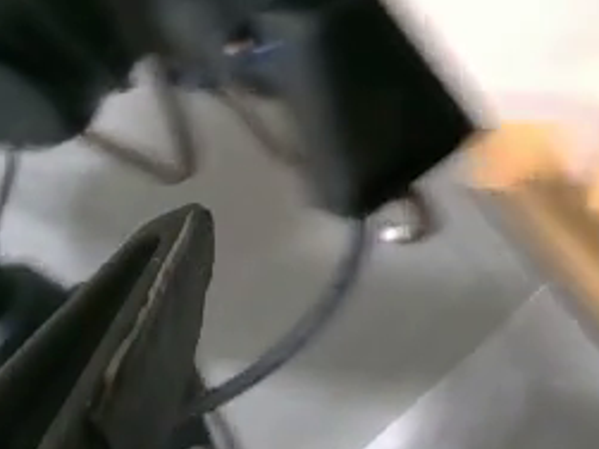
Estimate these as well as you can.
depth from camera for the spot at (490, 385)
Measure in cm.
91.9 cm.

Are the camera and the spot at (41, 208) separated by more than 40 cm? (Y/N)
Y.

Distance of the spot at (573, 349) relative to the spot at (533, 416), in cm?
9.1 cm.

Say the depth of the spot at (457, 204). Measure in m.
0.842 m.

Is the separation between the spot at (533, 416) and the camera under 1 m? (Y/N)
Y.

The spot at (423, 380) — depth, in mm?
956 mm.

